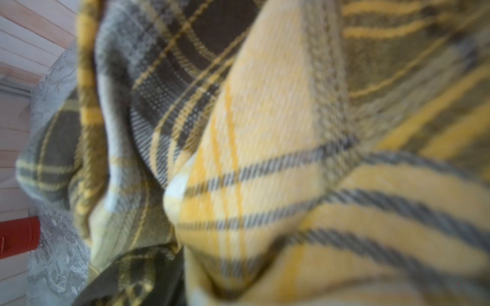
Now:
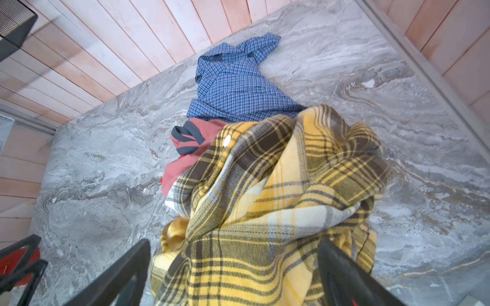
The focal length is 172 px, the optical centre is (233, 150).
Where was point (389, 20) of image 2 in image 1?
out of view
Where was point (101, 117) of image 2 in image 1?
[65, 69]
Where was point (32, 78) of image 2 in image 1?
out of view
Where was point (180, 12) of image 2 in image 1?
out of view
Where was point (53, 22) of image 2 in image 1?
out of view
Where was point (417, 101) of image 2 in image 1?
out of view
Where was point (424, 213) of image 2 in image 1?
out of view
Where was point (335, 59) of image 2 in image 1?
out of view
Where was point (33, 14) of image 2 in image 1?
out of view
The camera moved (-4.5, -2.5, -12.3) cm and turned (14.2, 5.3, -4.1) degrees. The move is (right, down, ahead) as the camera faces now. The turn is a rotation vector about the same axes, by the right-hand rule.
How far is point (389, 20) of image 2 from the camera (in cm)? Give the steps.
Same point in image 1: out of view, so can't triangulate
Estimated depth ≈ 41.3 cm
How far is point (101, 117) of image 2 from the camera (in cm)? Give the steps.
Same point in image 1: (65, 69)
Lens distortion: small
Without the rotation = (65, 69) rotated by (-14.2, -5.3, 4.1) degrees = (54, 99)
Parallax in x = 54 − 101 = -47 px
Pixels from centre = 54 − 233 = -179 px
Depth = (focal length × move right − pixels from centre × move ahead) / parallax = (172 × (-4.5) − (-179) × (-12.3)) / (-47) = (-774 − 2201.7) / (-47) = -2975.7 / (-47) = 63.3 cm
